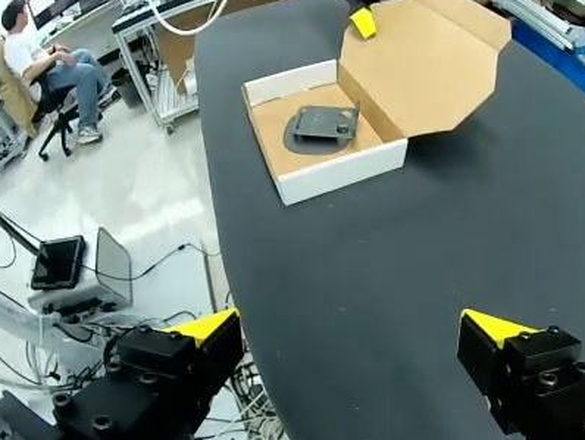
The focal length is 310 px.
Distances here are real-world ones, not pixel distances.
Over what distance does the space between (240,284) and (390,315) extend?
0.141 metres

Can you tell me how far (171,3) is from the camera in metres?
1.093

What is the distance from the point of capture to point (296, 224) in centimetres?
31.6

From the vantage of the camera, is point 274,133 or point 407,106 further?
point 274,133

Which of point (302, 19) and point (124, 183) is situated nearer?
point (302, 19)

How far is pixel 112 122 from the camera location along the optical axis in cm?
192.3

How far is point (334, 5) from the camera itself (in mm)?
665

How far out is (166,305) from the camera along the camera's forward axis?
0.996 m

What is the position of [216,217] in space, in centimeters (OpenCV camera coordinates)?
(-8.5, -0.2, 34.1)

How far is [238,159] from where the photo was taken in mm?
382

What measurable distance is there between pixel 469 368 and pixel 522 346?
0.031 meters

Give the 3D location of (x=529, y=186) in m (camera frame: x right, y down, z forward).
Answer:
(0.283, -0.037, 0.291)

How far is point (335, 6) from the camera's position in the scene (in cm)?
65.6

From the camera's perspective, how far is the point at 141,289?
1040mm

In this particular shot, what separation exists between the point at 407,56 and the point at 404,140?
12.2 centimetres

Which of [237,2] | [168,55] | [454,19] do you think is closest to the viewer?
[454,19]

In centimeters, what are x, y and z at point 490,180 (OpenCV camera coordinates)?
(22.9, -4.4, 30.6)

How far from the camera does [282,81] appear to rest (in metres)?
0.408

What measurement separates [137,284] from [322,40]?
1.019 m

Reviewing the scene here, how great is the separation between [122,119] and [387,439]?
2.320m

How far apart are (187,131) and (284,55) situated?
129.3cm

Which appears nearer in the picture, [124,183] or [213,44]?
[213,44]

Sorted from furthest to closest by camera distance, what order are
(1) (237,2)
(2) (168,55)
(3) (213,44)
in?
(2) (168,55) → (1) (237,2) → (3) (213,44)
